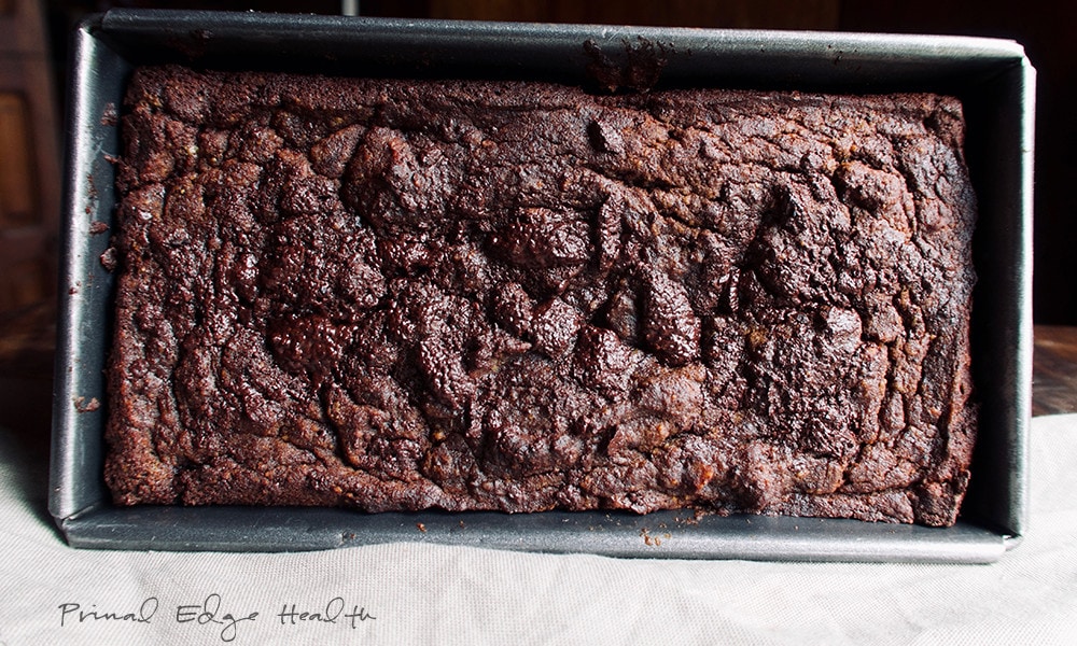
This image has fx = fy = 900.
Question: Depth to the baked bread loaf at pixel (539,299), please. Round it. Reply in plain English.
Answer: It's about 23 cm away.

Question: Depth to the rectangular baking pan at pixel (570,62), please. Round it. Reply in plain English.
Answer: It's about 23 cm away.

Question: Depth to the spot at (816,431), please. Round it. Reply in plain English.
Answer: It's about 24 cm away.

Question: Depth to the spot at (680,265), please. Round it. Reply in plain English.
Answer: It's about 23 cm away.

Question: Depth to the spot at (1007,57), please. Round it. Reply in plain English.
Answer: It's about 22 cm away.

